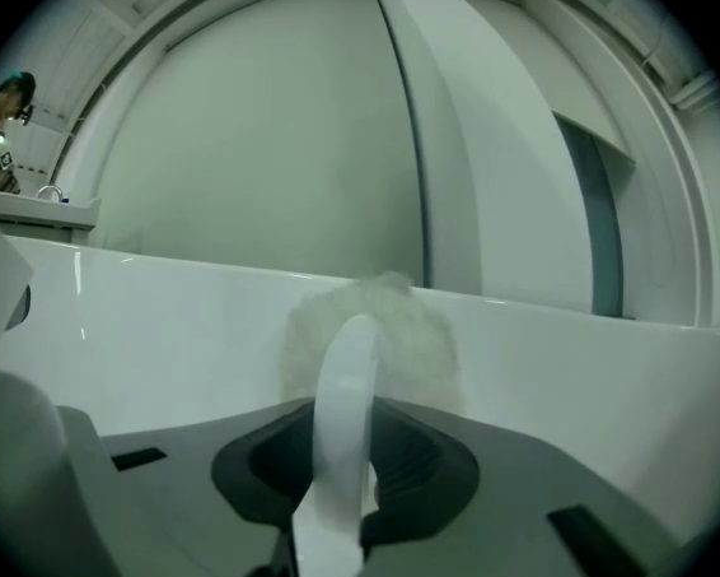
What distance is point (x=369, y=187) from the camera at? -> 36.5 centimeters
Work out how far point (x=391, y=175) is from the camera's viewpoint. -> 36.7 centimeters
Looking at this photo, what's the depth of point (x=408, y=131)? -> 37.4 centimeters
